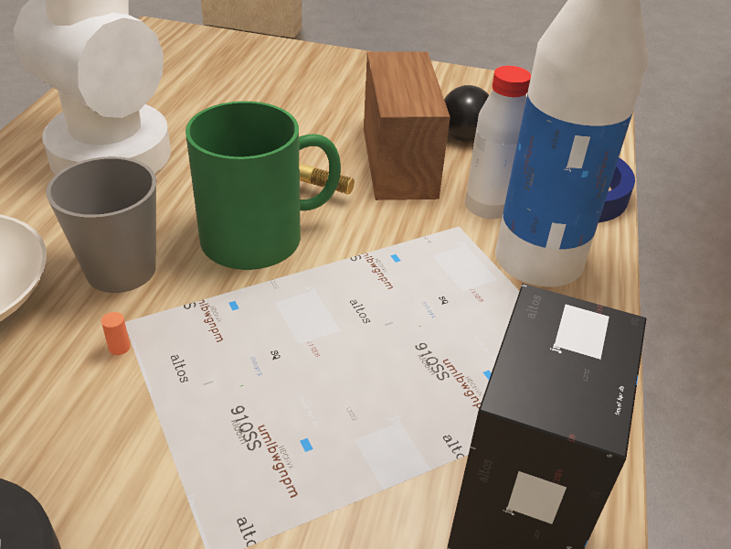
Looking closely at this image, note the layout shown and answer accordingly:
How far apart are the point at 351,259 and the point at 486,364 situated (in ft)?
0.498

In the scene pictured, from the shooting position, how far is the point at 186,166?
722 millimetres

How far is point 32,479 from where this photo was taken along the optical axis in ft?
1.507

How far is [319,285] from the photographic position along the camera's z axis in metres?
0.603

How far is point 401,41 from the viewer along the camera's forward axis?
8.608 ft

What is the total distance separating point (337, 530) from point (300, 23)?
7.961 ft

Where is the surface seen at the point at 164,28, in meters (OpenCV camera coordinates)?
(-0.257, -0.313, 0.955)

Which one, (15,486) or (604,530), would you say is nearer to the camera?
(15,486)

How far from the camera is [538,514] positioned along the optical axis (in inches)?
13.63

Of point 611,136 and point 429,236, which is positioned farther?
point 429,236

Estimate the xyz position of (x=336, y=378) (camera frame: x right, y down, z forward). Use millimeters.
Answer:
(-20, 74, 531)

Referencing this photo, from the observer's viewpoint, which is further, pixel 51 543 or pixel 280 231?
pixel 280 231

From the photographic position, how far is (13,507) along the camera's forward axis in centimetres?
40.7

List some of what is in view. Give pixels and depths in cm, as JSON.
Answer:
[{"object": "block", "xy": [404, 125], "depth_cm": 64.5}, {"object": "cup", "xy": [111, 237], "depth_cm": 54.1}, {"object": "mug", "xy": [251, 188], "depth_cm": 56.2}, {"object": "cap", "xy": [115, 333], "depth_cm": 52.4}]

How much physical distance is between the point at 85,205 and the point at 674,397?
1.232 m

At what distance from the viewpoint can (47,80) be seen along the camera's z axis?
646 millimetres

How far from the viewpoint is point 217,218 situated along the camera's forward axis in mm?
585

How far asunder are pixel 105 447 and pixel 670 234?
1.665 metres
